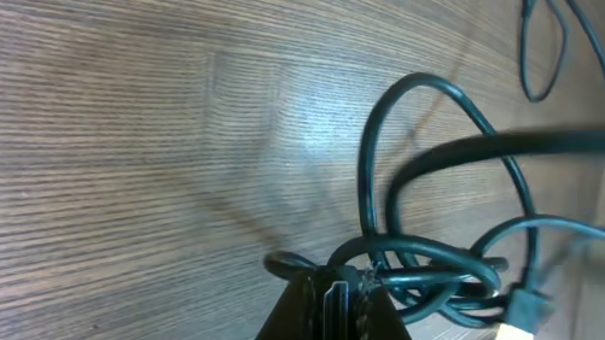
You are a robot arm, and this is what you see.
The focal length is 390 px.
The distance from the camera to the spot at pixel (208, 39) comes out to 172 mm.
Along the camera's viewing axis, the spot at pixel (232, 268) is 202 mm out.
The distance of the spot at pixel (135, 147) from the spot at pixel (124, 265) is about 49 mm.
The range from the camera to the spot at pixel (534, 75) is 432 mm.
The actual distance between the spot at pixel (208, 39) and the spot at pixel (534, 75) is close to 410 mm.
